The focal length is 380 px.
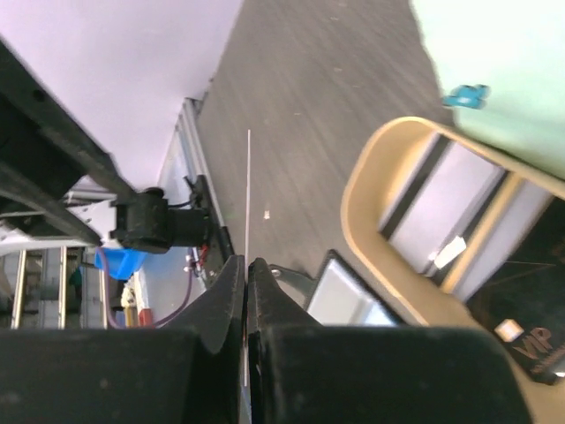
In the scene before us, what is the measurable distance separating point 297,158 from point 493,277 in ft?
0.803

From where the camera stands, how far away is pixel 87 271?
4.032 meters

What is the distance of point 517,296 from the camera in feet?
0.711

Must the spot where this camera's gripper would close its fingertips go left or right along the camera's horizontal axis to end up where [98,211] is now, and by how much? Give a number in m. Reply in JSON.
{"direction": "left", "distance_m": 0.247}

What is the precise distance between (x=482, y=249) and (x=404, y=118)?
9.3cm

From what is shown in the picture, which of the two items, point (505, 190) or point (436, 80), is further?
point (436, 80)

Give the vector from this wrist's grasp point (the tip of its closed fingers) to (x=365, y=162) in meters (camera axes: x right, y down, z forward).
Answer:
(0.073, -0.056, 0.132)

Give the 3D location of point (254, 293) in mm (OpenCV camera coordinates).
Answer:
(-7, 21, 99)

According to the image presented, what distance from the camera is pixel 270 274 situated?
0.118 metres

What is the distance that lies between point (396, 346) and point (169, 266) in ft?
2.695

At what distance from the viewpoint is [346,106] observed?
36.3 centimetres

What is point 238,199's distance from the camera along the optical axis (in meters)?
0.546

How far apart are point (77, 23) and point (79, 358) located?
72.7 centimetres

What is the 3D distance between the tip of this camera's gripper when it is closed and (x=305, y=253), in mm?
258

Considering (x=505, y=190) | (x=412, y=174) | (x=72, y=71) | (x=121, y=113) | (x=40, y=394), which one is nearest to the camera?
(x=40, y=394)

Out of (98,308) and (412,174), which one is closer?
(412,174)

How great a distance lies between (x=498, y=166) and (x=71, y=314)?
439.2 cm

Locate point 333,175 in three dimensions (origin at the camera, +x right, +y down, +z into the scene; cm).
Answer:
(4.8, -3.5, 37.4)

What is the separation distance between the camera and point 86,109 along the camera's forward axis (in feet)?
2.349

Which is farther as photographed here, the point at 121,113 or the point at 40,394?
the point at 121,113

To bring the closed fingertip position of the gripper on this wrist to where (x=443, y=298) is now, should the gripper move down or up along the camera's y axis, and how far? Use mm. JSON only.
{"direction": "down", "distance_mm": 35}

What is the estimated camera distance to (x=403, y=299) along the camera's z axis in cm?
24.2

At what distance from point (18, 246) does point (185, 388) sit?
0.584 m

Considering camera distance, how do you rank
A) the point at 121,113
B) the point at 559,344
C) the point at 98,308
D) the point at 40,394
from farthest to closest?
the point at 98,308
the point at 121,113
the point at 559,344
the point at 40,394

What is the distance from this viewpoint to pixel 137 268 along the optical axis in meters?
0.994

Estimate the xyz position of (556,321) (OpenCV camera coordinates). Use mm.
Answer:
(138, 55, 201)

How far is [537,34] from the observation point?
225mm
